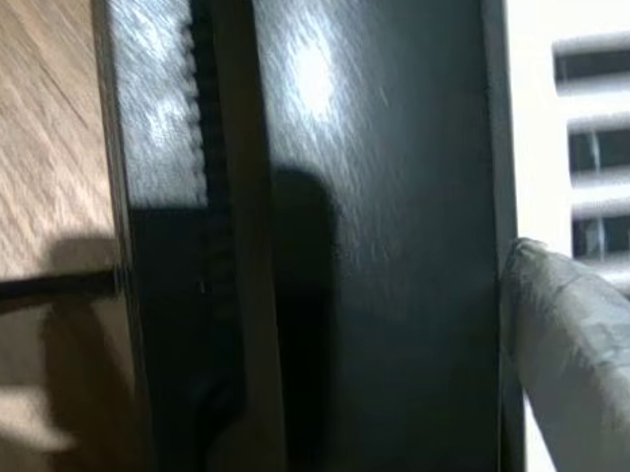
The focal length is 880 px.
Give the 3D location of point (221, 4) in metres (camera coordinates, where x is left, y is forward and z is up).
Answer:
(0.014, 0.133, 0.034)

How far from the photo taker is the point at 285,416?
9.7 centimetres

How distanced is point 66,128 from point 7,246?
0.098ft

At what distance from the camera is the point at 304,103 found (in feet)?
0.431

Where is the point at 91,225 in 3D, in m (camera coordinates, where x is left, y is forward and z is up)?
(0.050, 0.194, 0.003)

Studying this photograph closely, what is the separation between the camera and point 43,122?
193 mm

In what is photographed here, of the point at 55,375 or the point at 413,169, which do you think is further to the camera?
the point at 55,375

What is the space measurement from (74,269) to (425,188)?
0.090 m

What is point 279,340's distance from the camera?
10.1 cm

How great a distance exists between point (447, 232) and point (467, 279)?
0.037 ft

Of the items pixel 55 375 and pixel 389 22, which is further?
pixel 55 375

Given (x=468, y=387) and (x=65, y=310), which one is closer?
(x=468, y=387)

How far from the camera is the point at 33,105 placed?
19.2 centimetres

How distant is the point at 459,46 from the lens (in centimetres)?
13.8

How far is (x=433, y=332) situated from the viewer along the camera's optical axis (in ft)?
0.363

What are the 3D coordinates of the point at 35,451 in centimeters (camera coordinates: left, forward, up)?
(6.3, 19.1, -4.9)

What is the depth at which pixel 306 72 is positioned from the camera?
131mm

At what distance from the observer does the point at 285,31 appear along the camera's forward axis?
0.131 metres

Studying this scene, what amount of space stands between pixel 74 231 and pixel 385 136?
87 mm

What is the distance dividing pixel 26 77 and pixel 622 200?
0.121 metres

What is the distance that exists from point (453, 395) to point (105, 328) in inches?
4.24
